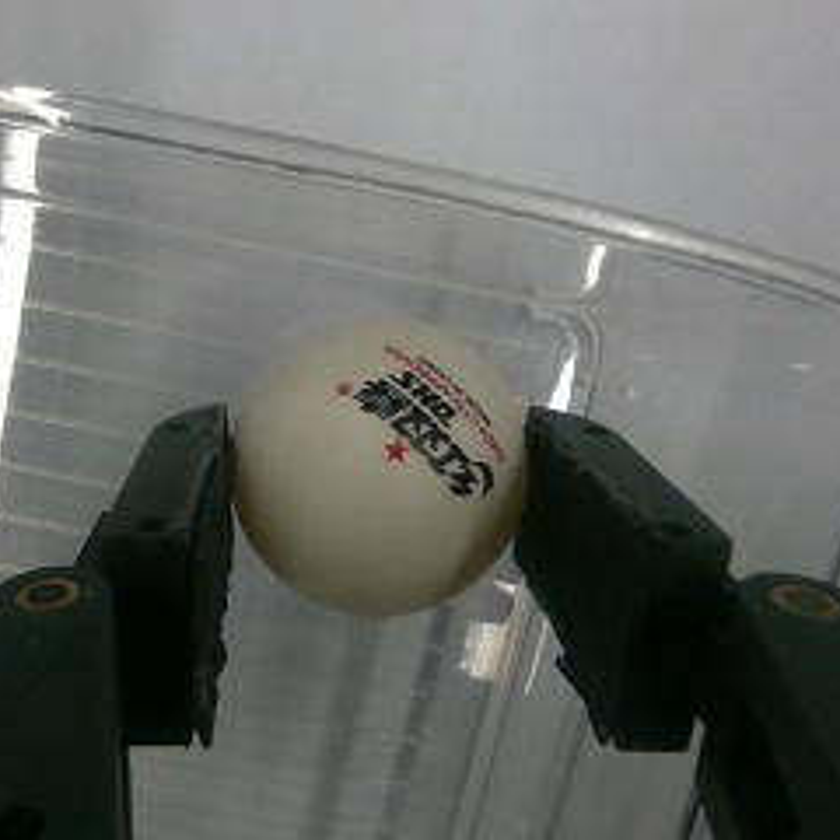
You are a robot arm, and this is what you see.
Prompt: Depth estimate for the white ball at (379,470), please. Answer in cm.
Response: 8.1 cm

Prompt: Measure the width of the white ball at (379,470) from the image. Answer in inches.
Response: 1.3 in

